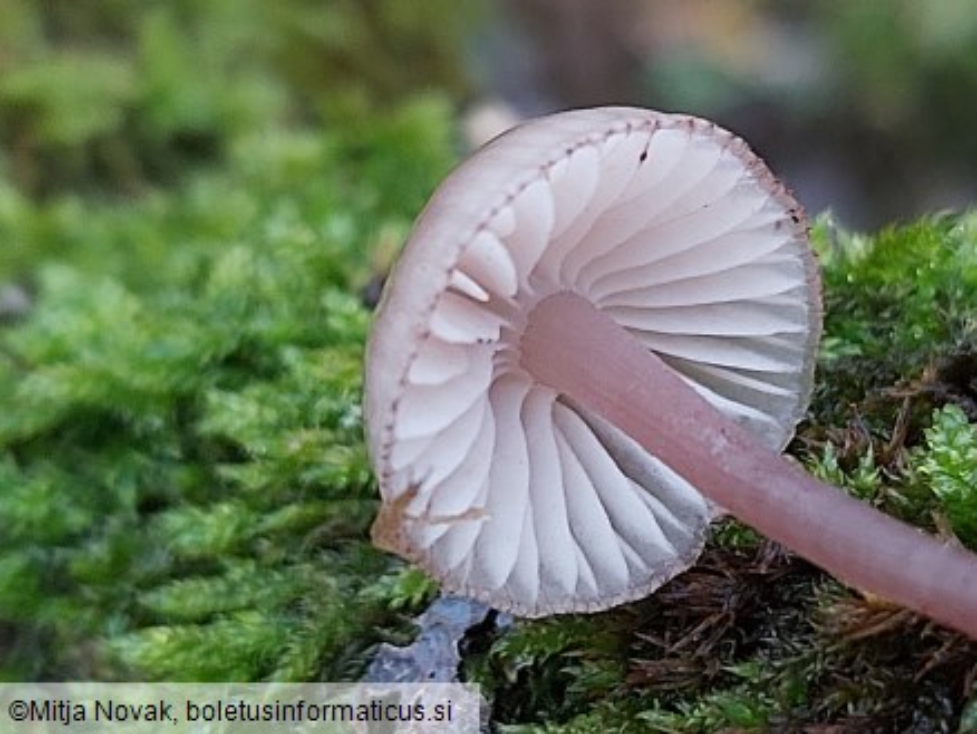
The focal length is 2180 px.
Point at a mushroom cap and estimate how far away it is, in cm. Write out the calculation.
Location: (527, 438)
Opposite edges: (442, 581), (714, 126)
Size in pixels = √((714 − 442)² + (581 − 126)²) = 530 px
Physical size ≈ 1.7 cm
Depth = focal length × physical size / size in pixels = 2180 × 1.7 / 530 = 7.0 cm
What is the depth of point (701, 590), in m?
0.07
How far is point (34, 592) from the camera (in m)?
0.08
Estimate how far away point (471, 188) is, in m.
0.06
